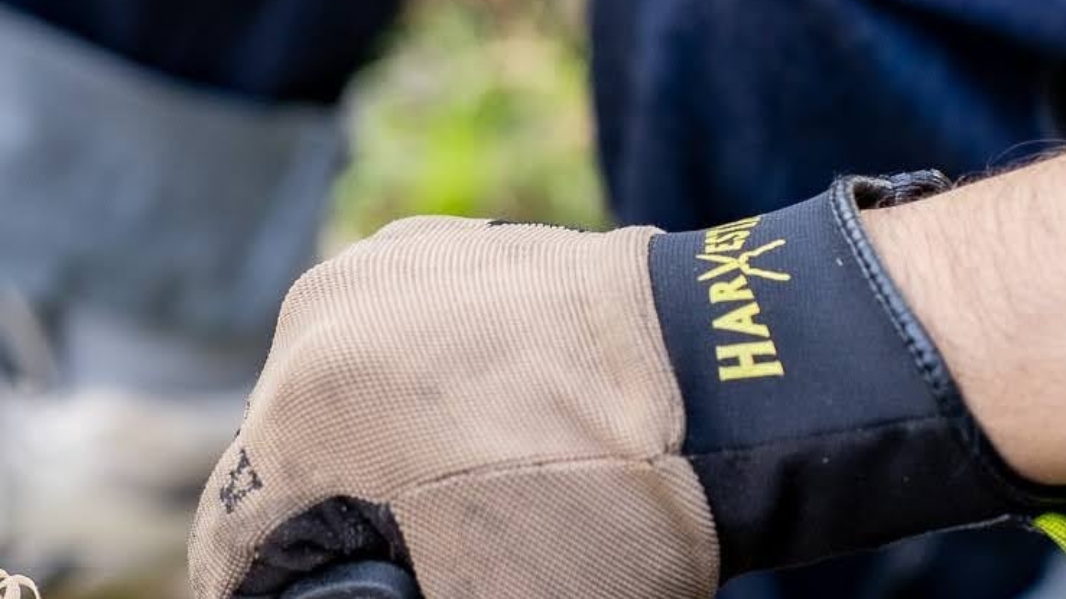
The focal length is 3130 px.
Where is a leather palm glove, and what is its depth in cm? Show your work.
Location: (577, 449)
Edges: (195, 547), (941, 361)
Size in the image = √((941 - 195)² + (547 - 361)²) = 769 px
Real size ≈ 15.3 cm
Distance = focal length × real size / size in the image = 3130 × 15.3 / 769 = 62.3 cm
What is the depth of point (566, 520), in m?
0.623
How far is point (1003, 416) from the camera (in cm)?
61.2
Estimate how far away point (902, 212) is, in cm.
63.2
